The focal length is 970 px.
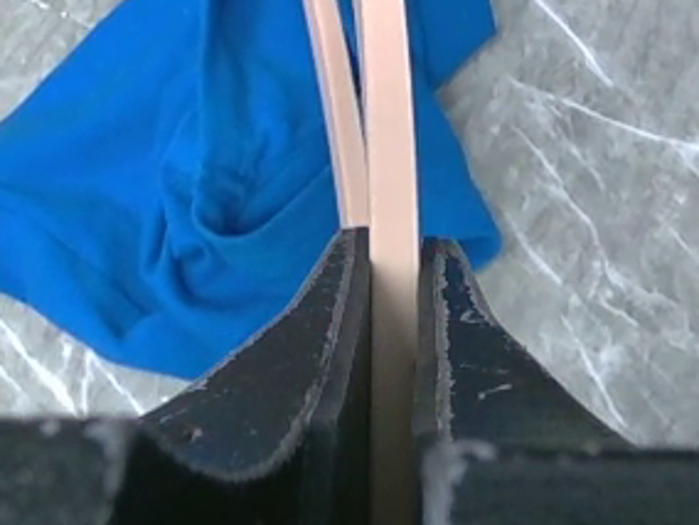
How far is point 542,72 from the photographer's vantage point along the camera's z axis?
0.44 meters

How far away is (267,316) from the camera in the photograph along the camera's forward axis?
15.72 inches

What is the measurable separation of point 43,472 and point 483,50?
1.419ft

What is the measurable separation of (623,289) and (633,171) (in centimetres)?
5.5

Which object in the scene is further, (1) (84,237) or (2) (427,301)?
(1) (84,237)

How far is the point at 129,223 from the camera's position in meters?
0.43

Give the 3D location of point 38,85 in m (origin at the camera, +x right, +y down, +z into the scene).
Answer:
(-0.147, -0.085, 0.466)

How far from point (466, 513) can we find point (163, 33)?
452mm

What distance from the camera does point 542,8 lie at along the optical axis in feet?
1.48

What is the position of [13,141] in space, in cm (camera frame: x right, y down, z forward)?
(-15.0, -5.5, 44.4)

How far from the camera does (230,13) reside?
0.41 meters

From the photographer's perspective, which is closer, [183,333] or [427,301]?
[427,301]

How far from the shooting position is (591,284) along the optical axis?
41.8cm

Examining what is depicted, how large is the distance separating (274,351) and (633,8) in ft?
1.31

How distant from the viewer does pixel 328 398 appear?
0.285 feet

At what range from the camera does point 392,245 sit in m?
0.13

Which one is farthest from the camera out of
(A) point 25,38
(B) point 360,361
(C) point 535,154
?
(A) point 25,38

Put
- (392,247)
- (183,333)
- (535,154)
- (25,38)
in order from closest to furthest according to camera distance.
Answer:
(392,247)
(183,333)
(535,154)
(25,38)

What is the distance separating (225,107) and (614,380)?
0.20 m

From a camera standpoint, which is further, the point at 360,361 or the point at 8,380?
the point at 8,380

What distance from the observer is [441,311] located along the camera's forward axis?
109 millimetres

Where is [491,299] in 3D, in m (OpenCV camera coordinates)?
(0.062, 0.016, 0.420)
